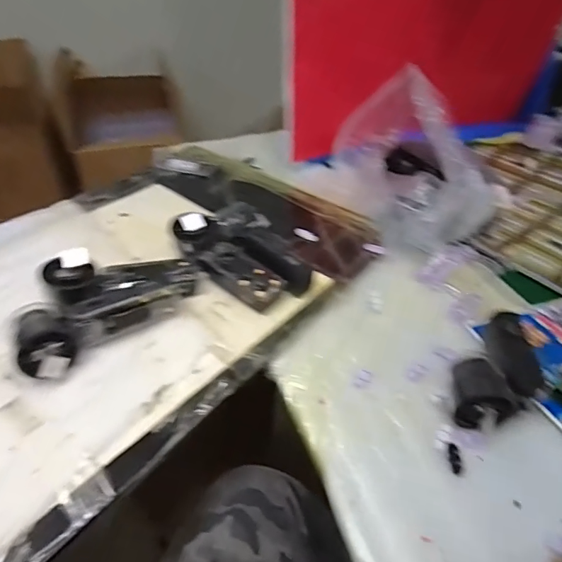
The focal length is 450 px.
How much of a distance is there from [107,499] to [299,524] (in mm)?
201

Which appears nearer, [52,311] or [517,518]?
[517,518]

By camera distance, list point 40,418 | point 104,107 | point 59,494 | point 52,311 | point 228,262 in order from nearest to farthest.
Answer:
point 59,494 → point 40,418 → point 52,311 → point 228,262 → point 104,107

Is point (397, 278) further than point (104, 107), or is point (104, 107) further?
point (104, 107)

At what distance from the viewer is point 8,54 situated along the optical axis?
155.6 cm

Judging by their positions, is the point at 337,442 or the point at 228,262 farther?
the point at 228,262

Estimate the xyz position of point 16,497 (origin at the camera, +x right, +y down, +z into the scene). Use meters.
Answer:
(-0.209, 0.171, 0.352)

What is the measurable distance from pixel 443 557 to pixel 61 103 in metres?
1.50

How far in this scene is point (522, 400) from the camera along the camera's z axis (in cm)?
43.6

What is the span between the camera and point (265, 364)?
1.552 ft

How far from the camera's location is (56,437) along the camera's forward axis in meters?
0.39

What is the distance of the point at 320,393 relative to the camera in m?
0.45

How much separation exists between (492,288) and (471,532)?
320mm

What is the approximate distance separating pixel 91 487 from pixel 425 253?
1.552ft

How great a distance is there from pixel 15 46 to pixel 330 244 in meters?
1.57

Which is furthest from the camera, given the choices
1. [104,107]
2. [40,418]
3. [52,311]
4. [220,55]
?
[220,55]

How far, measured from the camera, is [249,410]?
0.74 m

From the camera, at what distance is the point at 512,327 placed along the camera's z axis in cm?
46.8

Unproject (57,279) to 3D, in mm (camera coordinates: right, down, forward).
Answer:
(-234, -1, 468)

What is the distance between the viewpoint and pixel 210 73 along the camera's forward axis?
1927 millimetres

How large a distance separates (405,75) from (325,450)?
0.49 metres

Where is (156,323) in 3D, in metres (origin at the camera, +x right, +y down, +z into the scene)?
(-0.138, 0.046, 0.492)

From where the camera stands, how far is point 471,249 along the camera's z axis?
65.0 cm
